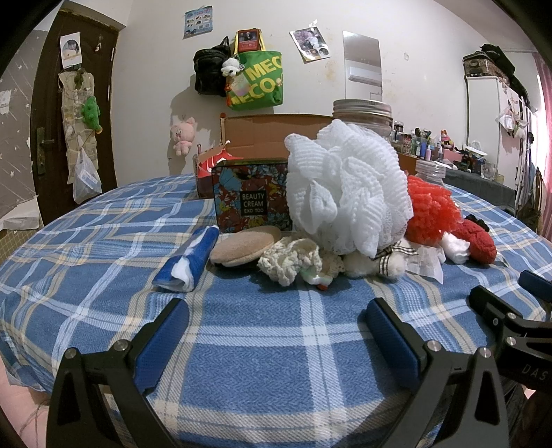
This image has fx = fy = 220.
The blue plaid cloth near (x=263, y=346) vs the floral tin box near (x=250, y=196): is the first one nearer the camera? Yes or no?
Yes

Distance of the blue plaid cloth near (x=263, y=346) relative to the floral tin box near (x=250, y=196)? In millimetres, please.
Approximately 123mm

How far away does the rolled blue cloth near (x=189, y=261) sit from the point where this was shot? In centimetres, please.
Approximately 12.6cm

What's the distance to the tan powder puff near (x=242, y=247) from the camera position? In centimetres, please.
Approximately 13.9cm

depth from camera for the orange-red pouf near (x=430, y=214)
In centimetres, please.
Approximately 13.7cm

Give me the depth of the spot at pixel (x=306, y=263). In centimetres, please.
Approximately 11.5cm

